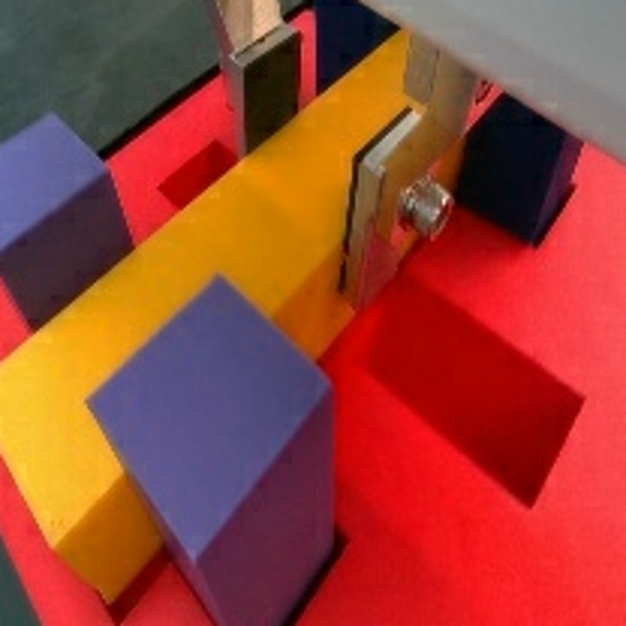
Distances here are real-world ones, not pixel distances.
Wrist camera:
<question>The point at [419, 263] to the point at [564, 329], how far? Tell me briefly.</question>
<answer>Close to 4.7 centimeters.</answer>
<question>depth of the point at [7, 606]
Tell me briefly.</question>
<answer>Depth: 16.5 centimeters.</answer>
<question>How much extra depth does the point at [242, 148] have over the point at [474, 582]? Tell me briefly.</question>
<answer>2.8 centimeters farther.</answer>
<question>Who's closer to the camera, the point at [564, 329] or the point at [88, 353]? Tell me briefly.</question>
<answer>The point at [88, 353].</answer>
<question>How far would I have to move to get from the point at [242, 148] to the point at [88, 353] in a straight line? Tell me briefly.</question>
<answer>About 6.5 centimeters, straight-line.</answer>
<question>How far is the point at [7, 606] to the point at [492, 513]? Tell me briefly.</question>
<answer>About 17.0 centimeters, straight-line.</answer>
<question>Give the depth of the point at [492, 513] relative to the camera. Tell me briefly.</question>
<answer>Approximately 12.1 centimeters.</answer>
<question>Please report the distance between the lens and the point at [419, 263]. Tell me briefly.</question>
<answer>Roughly 16.6 centimeters from the viewpoint.</answer>
